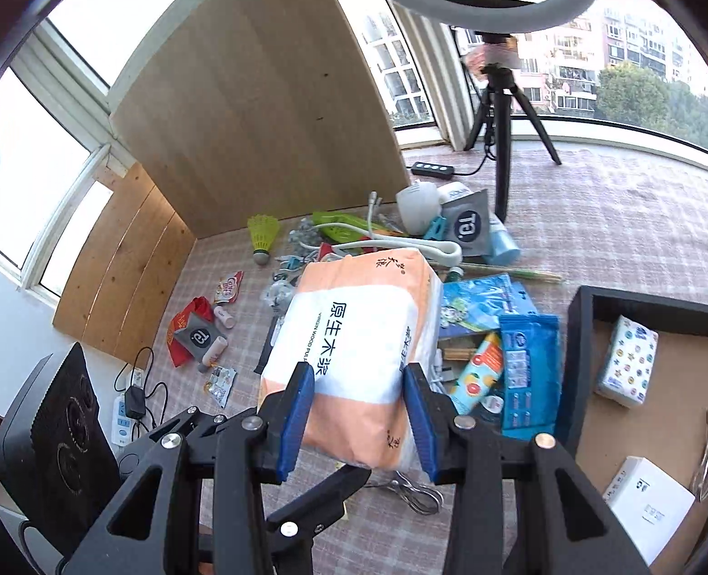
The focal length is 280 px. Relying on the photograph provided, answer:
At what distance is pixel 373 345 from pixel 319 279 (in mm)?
55

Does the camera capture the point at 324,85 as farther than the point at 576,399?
Yes

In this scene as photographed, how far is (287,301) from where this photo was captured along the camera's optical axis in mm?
335

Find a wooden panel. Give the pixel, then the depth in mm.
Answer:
[265,112], 325 mm

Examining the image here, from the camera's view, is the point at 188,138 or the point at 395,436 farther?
the point at 188,138

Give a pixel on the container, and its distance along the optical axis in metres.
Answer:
(577, 358), 0.172 metres

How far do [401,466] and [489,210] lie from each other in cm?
25.7

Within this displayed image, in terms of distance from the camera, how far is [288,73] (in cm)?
27.0

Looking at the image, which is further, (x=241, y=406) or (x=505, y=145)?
(x=241, y=406)

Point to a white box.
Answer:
(647, 508)

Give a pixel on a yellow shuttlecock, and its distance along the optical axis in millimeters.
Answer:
(261, 240), 445 millimeters

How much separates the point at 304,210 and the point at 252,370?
271 millimetres

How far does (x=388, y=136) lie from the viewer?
312 mm

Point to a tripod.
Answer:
(505,112)

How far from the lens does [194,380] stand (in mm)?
410

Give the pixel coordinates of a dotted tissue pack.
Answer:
[627,360]

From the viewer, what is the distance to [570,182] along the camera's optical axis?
0.929ft

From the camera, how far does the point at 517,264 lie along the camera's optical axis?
0.898 ft

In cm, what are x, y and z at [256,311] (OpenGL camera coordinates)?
(-15.1, -3.6, -41.5)

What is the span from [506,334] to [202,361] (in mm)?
426

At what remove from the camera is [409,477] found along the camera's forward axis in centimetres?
22.2

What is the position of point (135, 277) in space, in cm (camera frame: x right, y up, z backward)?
(-51.5, 3.0, -51.3)

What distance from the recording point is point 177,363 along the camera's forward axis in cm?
41.7
